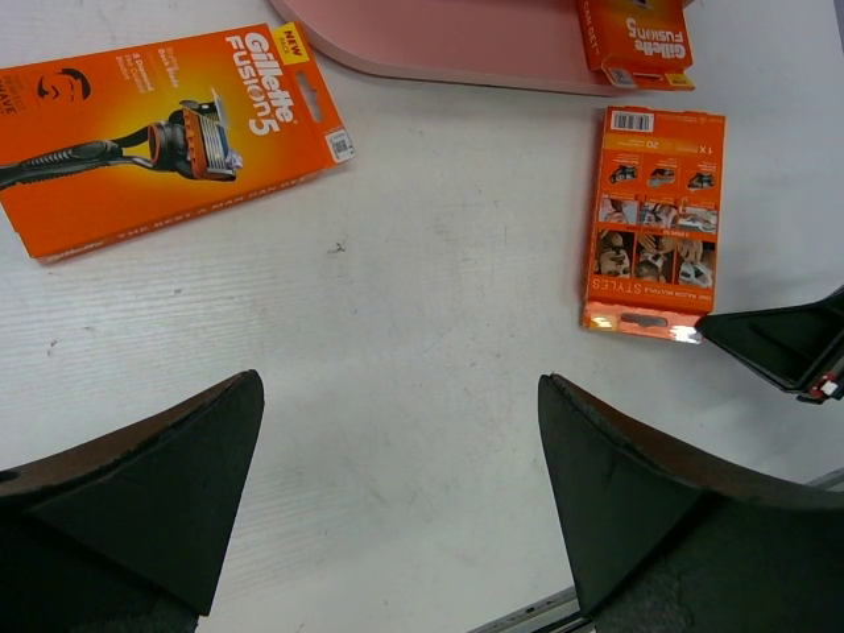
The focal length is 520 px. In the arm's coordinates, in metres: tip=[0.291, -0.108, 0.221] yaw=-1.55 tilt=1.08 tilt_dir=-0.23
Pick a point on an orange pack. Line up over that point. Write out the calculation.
Orange pack: pixel (129, 141)
Spot straight below the gripper: (283, 388)
Gap right in the picture: about -0.098 m
Gap up in the picture: about 0.139 m
Picture right, in the arm's axes = (cos(yaw), sin(yaw)) = (cos(-1.55), sin(-1.55)) = (0.021, -1.000)
Picture up, in the arm's axes = (-sin(yaw), cos(yaw)) = (1.000, 0.021)
Move = gap right * picture right + gap up * picture up = -0.098 * (0.021, -1.000) + 0.139 * (1.000, 0.021) = (0.137, 0.101) m
Goal = tip + move = (0.291, -0.108) + (0.137, 0.101) = (0.428, -0.007) m
Distance to move = sqrt(0.137^2 + 0.101^2) = 0.170 m
Lined up before the move (within 0.02 m)? 0.170 >= 0.02, so no
